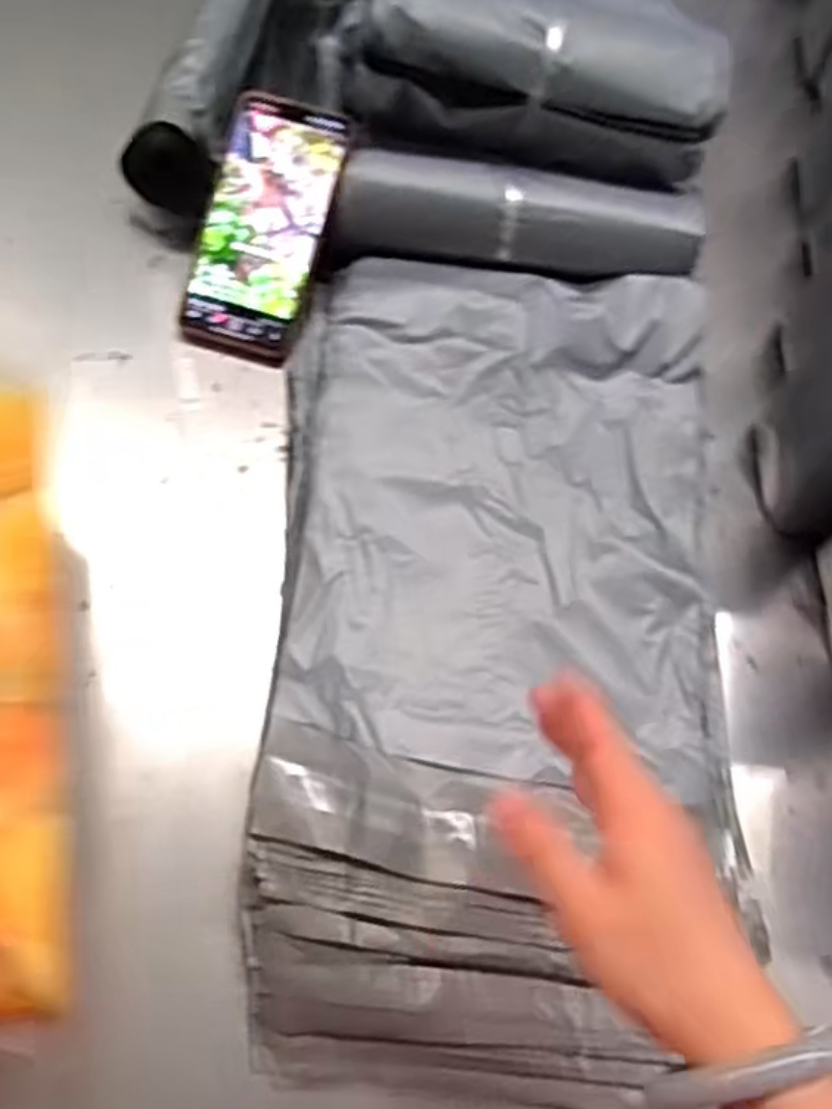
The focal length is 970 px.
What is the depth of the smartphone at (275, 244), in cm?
64.3
